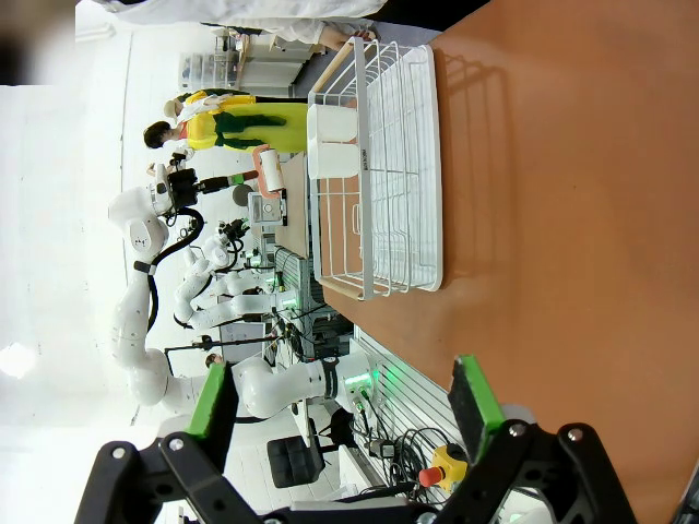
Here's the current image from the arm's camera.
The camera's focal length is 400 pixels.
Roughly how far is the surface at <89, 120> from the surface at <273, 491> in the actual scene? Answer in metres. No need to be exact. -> 4.3
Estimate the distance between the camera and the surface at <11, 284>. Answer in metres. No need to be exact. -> 3.3
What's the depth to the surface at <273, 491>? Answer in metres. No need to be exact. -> 3.2
